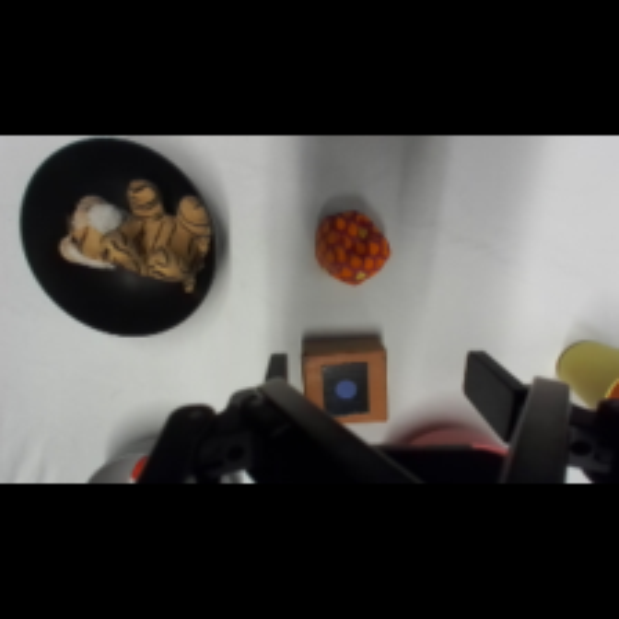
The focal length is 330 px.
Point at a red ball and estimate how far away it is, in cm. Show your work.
Pixel: (352, 247)
Endpoints: (316, 247), (388, 247)
Size in the image = 388 - 316 = 72 px
Real size ~ 6.8 cm
Distance from the camera = focal length * real size / size in the image = 330 * 6.8 / 72 = 31.2 cm
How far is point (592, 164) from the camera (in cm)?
33.5
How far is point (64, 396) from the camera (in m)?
0.412
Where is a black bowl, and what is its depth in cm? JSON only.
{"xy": [106, 299], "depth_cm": 34.7}
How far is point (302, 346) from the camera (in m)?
0.388
